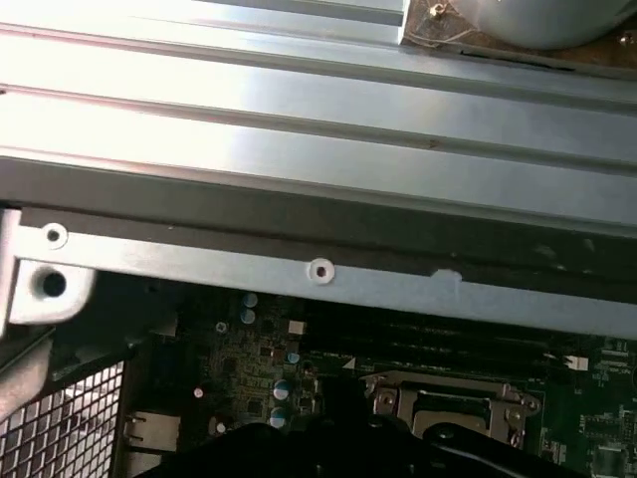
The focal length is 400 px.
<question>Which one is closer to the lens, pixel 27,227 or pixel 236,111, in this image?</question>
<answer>pixel 27,227</answer>
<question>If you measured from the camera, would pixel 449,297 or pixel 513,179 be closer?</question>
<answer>pixel 449,297</answer>
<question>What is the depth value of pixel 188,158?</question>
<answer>24.9cm</answer>
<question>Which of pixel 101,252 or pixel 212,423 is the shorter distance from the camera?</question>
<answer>pixel 101,252</answer>
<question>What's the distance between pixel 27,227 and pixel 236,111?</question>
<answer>19.6cm</answer>
